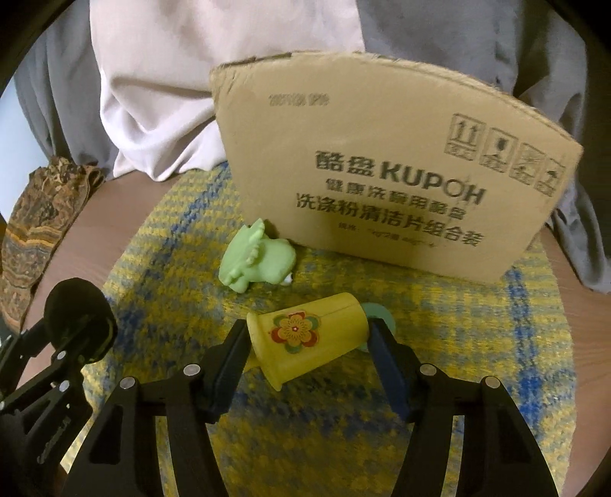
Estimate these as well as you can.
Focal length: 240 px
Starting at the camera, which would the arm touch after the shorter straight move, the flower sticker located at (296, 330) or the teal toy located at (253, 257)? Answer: The flower sticker
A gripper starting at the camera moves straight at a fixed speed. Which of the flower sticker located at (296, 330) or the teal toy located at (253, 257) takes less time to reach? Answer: The flower sticker
